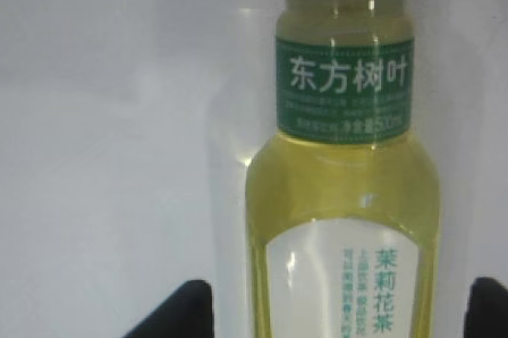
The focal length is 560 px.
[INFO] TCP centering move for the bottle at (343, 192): 1mm to the right and 11mm up
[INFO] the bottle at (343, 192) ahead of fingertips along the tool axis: 42mm
